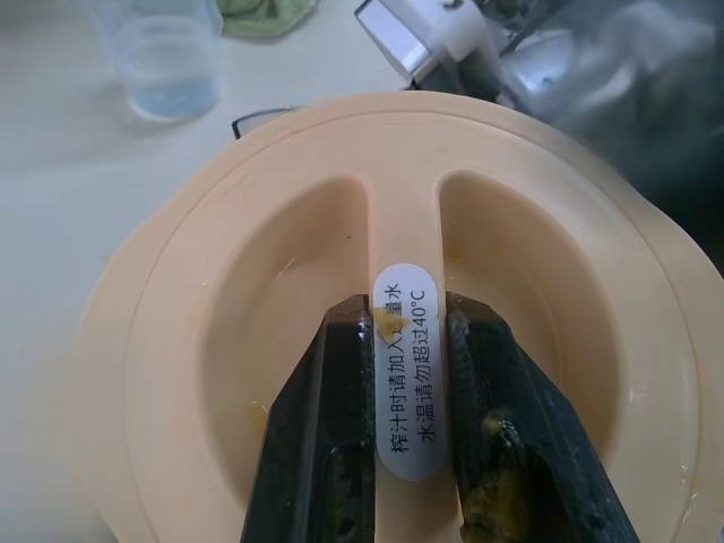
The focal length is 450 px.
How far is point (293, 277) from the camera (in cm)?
11.6
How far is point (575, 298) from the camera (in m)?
0.102
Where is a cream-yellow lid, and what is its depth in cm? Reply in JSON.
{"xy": [170, 338], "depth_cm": 9.2}
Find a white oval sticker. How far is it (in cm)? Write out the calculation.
Pixel: (407, 368)
Edge pixels: (407, 264), (412, 480)
Apparent size = sqrt((412 - 407)^2 + (480 - 264)^2) = 216 px
Real size: about 4.0 cm
Distance from the camera = focal length * real size / apparent size = 450 * 4.0 / 216 = 8.3 cm
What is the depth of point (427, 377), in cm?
7.9
